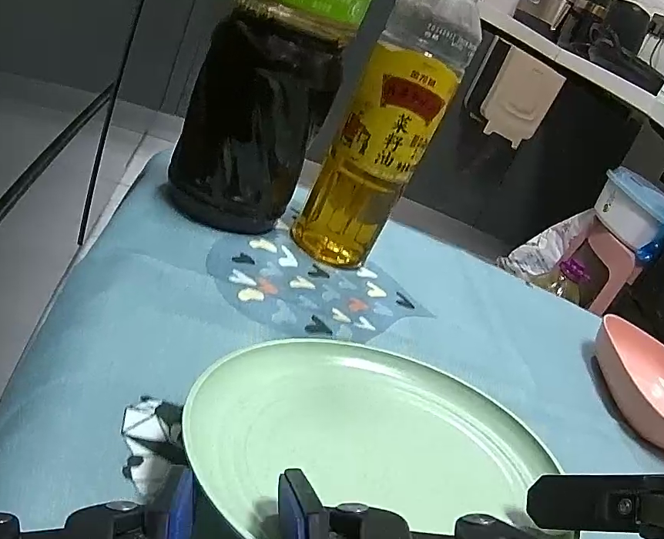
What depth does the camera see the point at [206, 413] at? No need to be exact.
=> approximately 18 cm
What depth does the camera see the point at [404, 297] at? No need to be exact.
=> approximately 38 cm
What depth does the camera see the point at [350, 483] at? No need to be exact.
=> approximately 18 cm
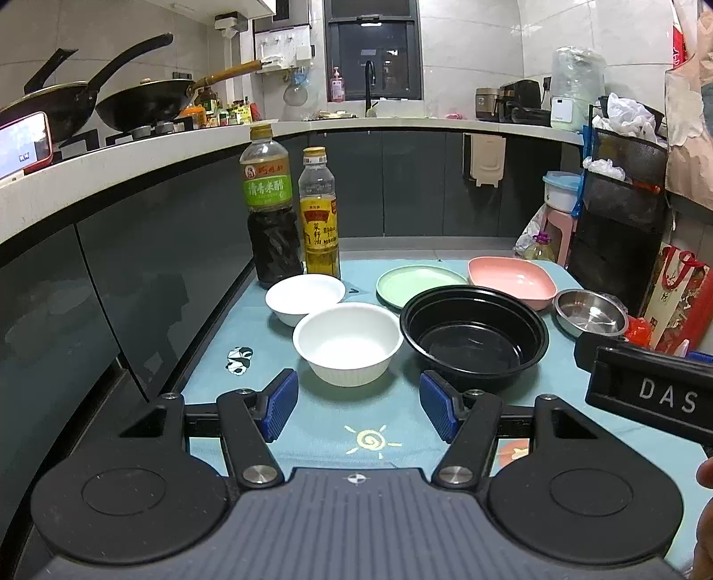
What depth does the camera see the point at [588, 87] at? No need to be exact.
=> approximately 93 cm
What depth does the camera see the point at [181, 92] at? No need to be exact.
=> approximately 70 cm
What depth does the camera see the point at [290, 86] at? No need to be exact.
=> approximately 183 cm
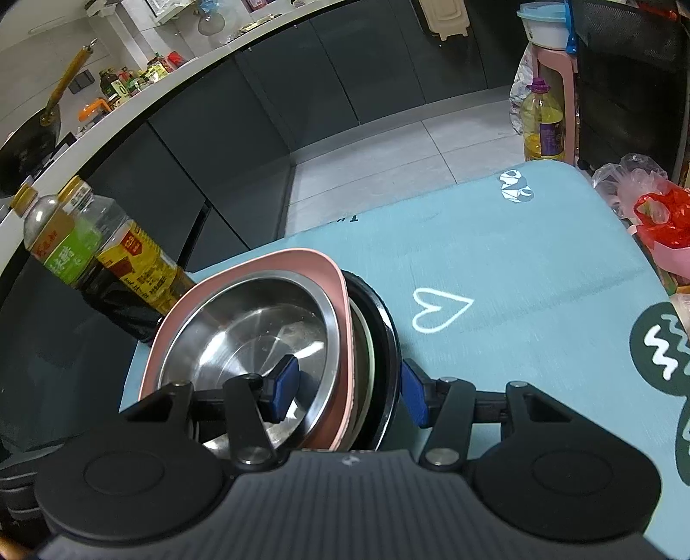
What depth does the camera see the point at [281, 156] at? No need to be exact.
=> approximately 146 cm
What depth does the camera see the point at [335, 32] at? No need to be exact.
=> approximately 107 cm
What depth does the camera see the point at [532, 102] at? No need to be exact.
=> approximately 82 cm
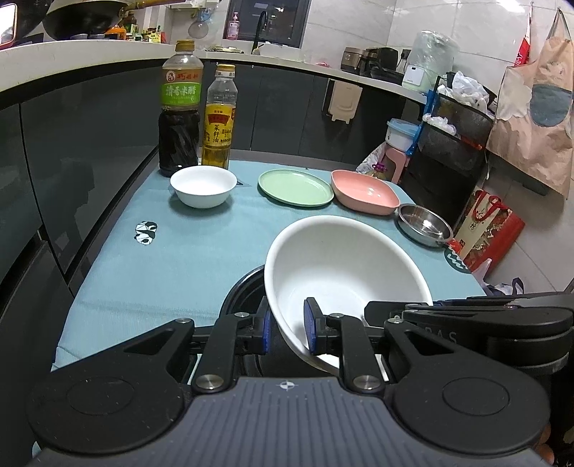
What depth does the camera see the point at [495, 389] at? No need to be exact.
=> approximately 5 cm
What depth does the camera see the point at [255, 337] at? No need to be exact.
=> approximately 10 cm
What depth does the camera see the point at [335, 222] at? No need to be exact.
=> approximately 19 cm
